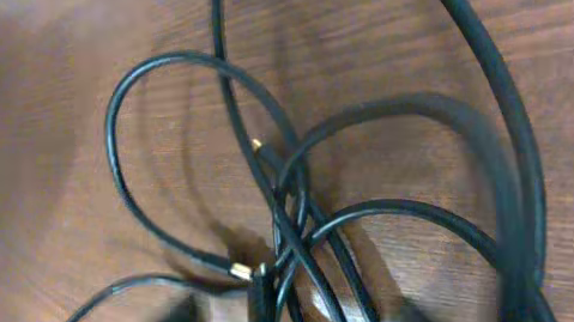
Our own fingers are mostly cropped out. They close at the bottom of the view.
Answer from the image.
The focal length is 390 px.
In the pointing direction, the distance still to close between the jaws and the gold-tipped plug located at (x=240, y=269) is 98 mm.
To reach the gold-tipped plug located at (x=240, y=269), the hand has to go left.
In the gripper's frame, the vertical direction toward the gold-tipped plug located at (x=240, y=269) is down.
